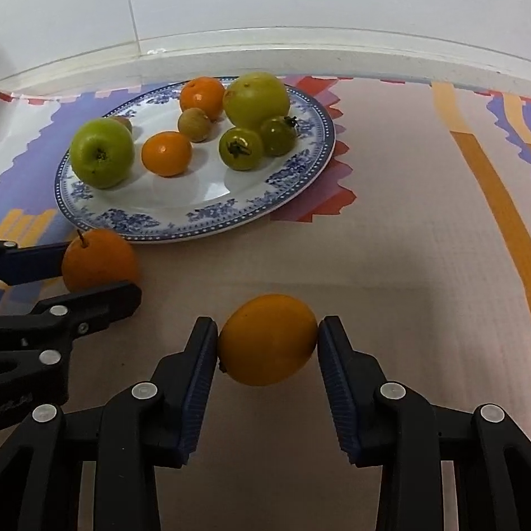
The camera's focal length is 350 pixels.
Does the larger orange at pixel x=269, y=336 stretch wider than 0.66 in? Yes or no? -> yes
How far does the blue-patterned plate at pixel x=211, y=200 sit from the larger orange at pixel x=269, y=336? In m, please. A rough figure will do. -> ~0.12 m
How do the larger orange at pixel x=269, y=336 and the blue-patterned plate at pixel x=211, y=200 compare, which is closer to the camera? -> the larger orange
